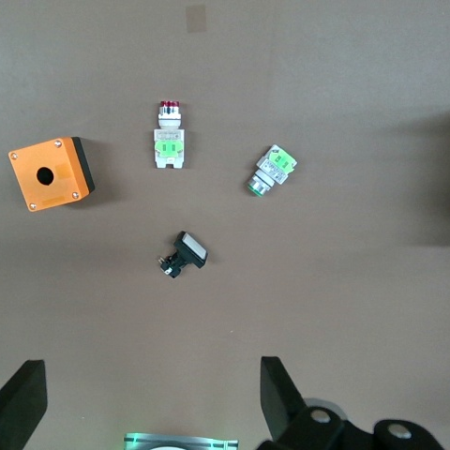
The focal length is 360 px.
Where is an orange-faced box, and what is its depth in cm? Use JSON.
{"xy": [51, 169], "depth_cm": 43.4}
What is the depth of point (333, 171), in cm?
48.0
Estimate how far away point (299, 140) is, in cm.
47.1
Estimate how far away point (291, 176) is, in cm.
48.5
